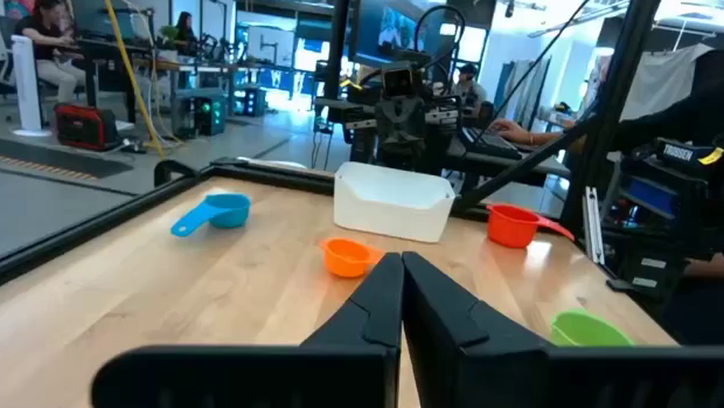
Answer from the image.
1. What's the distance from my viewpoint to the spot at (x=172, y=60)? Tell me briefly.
Close to 4.30 meters.
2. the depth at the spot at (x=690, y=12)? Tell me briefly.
That's 3.85 meters.
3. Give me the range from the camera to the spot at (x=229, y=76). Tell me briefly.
It's 4.88 meters away.
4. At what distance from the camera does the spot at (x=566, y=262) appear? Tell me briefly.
Estimated at 0.62 meters.
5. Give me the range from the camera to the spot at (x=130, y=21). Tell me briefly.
That's 4.09 meters.
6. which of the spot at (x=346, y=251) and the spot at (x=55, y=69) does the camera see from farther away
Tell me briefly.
the spot at (x=55, y=69)
